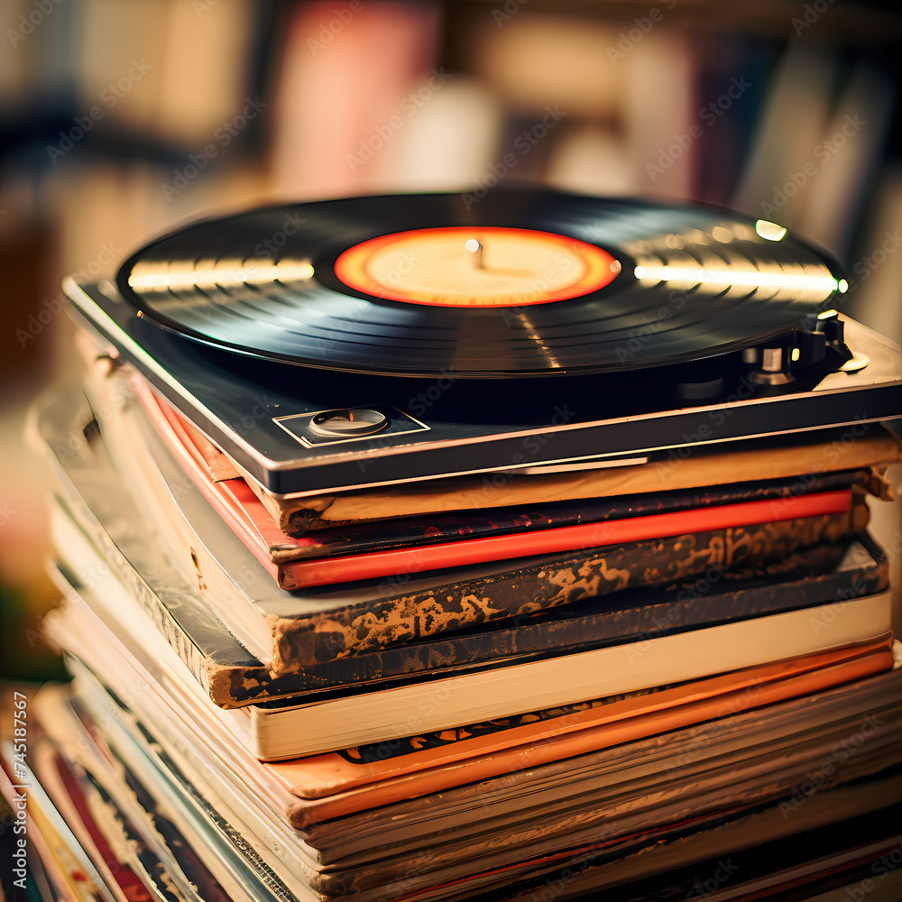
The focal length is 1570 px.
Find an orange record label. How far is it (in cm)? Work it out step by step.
Pixel: (475, 267)
Endpoints: (335, 267), (619, 267)
Size in pixels = 619 - 335 = 284 px
Actual size ≈ 12.0 cm
Depth = focal length * actual size / size in pixels = 1570 * 12.0 / 284 = 66.3 cm
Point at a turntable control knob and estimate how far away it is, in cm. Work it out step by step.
Pixel: (348, 422)
Endpoints: (310, 425), (388, 419)
Size in pixels = sqrt((388 - 310)^2 + (425 - 419)^2) = 78 px
Actual size ≈ 2.7 cm
Depth = focal length * actual size / size in pixels = 1570 * 2.7 / 78 = 54.3 cm
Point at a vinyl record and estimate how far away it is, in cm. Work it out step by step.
Pixel: (480, 286)
Endpoints: (117, 280), (842, 280)
Size in pixels = 842 - 117 = 725 px
Actual size ≈ 29.2 cm
Depth = focal length * actual size / size in pixels = 1570 * 29.2 / 725 = 63.2 cm
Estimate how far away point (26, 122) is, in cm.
90.9
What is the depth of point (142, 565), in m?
0.61
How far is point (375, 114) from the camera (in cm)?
96.7
